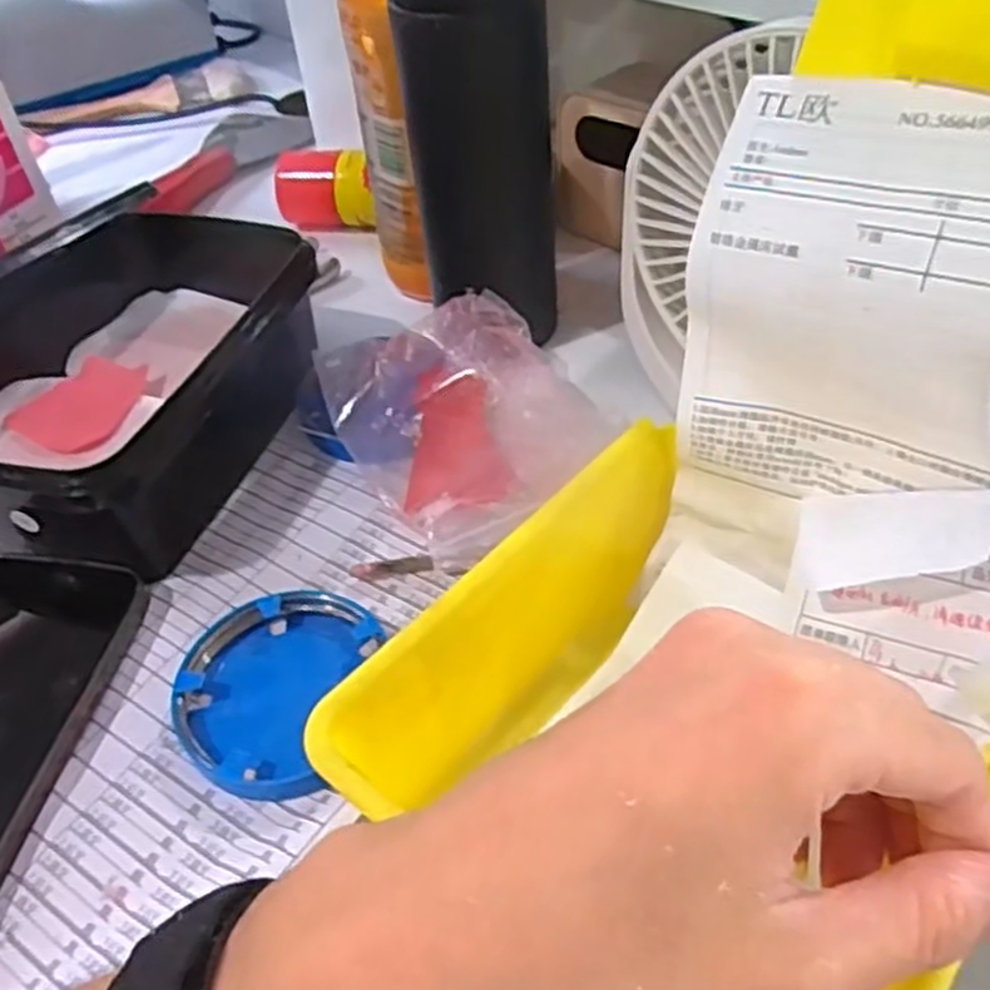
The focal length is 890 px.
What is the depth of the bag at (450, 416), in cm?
40.1
